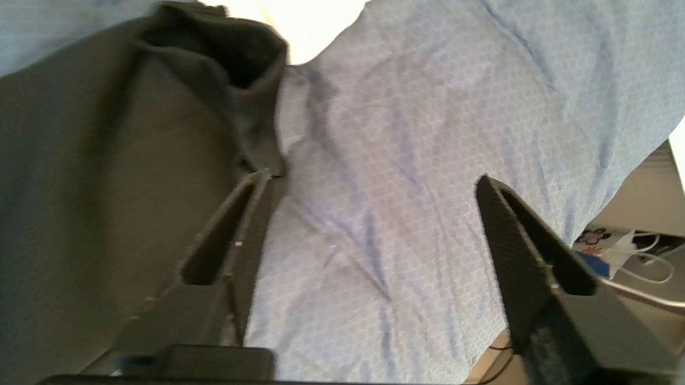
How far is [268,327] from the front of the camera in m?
0.250

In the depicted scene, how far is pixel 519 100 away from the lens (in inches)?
12.18

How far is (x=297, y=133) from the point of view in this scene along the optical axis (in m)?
0.263

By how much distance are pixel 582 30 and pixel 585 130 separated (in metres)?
0.094

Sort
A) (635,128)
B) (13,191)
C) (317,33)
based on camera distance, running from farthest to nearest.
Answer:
(635,128) → (317,33) → (13,191)

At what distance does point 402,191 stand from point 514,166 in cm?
11.2

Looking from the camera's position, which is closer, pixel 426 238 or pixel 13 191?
pixel 13 191

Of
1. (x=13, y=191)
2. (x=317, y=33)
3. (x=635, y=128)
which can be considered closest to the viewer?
(x=13, y=191)

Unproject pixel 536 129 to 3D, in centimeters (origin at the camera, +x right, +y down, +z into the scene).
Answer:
(17.5, -5.7, 31.5)

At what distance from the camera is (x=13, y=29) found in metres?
0.217

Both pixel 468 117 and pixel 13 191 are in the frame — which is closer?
pixel 13 191

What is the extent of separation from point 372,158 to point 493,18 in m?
0.167

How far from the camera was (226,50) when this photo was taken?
0.198m

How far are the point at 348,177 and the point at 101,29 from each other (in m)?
0.194

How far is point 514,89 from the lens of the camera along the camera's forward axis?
0.308m

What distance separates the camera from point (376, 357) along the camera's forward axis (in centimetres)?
27.5

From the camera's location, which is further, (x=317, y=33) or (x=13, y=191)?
(x=317, y=33)

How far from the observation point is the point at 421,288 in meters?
0.284

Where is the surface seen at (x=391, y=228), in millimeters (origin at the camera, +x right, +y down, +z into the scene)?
(38, 28, 274)

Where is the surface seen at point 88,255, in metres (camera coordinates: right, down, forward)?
(-0.149, 0.037, 0.204)

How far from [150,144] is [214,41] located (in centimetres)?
8.0

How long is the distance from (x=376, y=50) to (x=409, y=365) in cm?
25.6

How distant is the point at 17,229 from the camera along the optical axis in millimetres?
193
